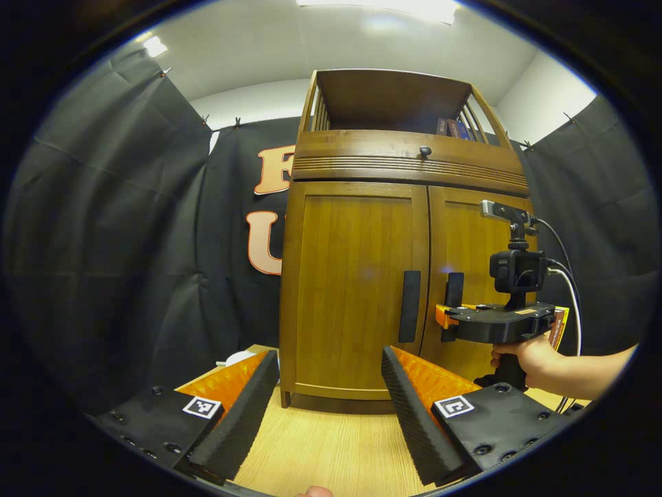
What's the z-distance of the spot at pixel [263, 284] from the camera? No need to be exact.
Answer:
around 0.97 metres
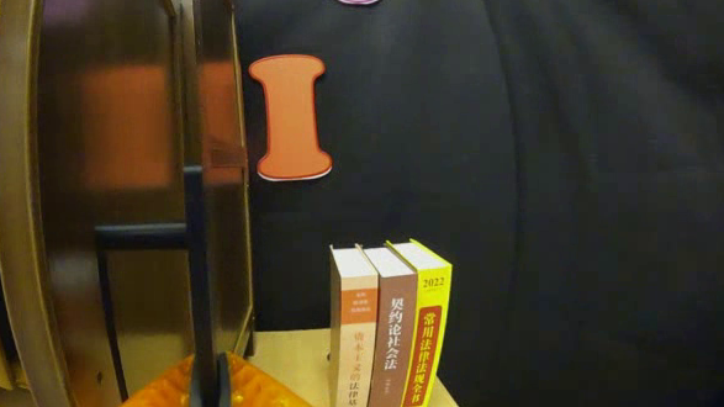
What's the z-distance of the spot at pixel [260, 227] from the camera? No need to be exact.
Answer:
around 0.86 metres
